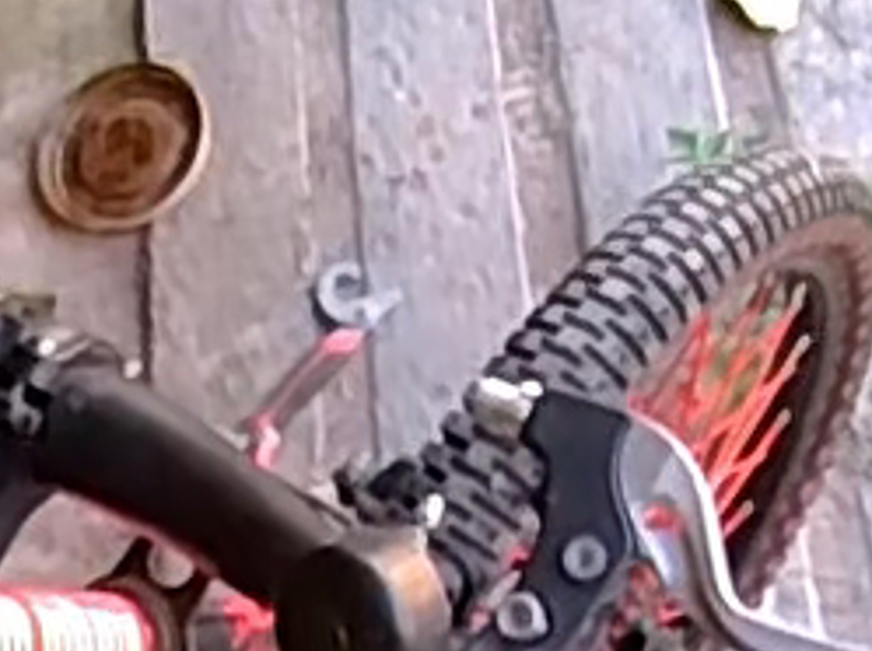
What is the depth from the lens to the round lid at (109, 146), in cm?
144.7
